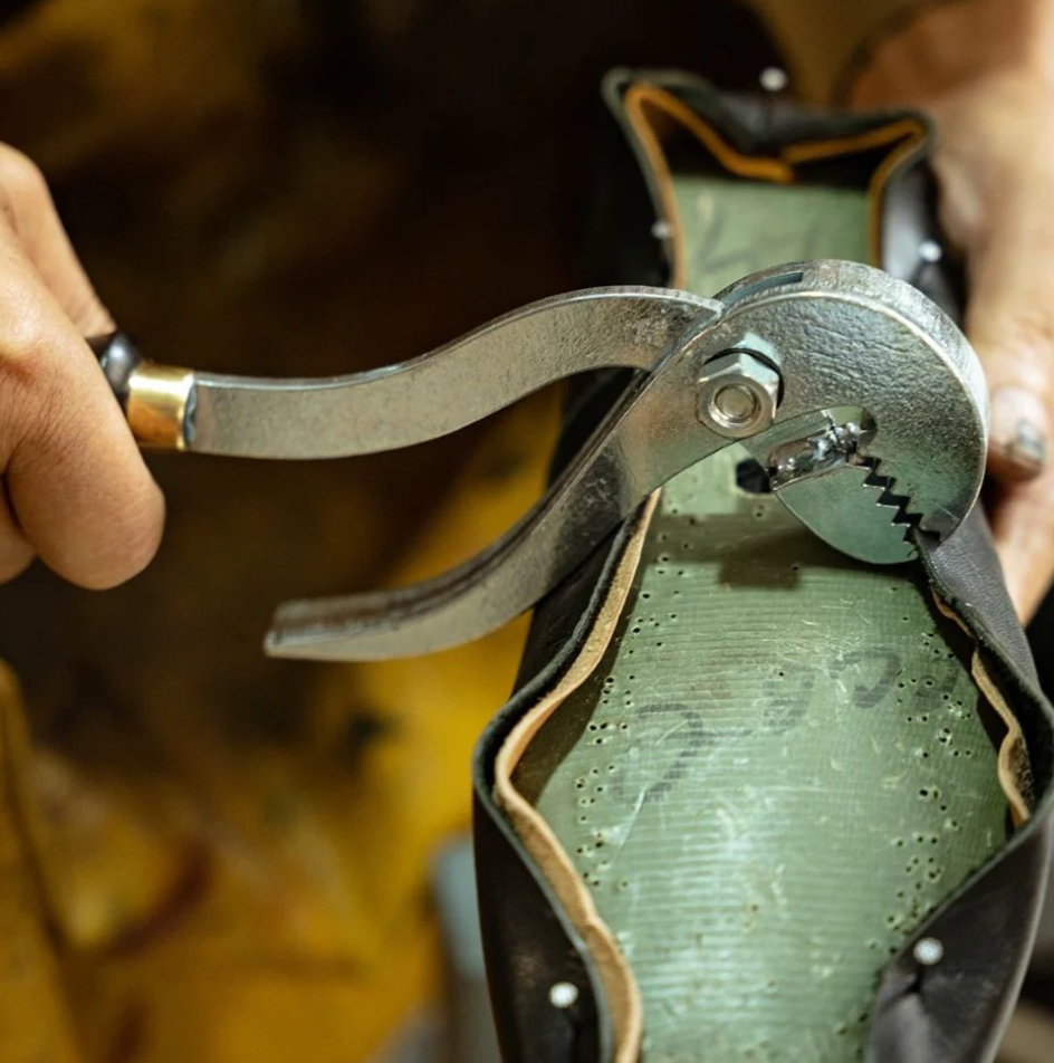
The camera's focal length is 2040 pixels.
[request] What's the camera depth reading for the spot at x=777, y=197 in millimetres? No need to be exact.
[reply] 412 millimetres
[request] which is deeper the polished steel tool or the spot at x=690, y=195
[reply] The spot at x=690, y=195
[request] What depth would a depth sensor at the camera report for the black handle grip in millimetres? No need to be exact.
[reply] 359 millimetres
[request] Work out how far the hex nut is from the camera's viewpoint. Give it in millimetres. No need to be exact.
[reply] 324 millimetres
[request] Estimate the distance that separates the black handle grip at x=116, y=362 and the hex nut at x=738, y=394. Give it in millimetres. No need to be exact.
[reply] 112 millimetres
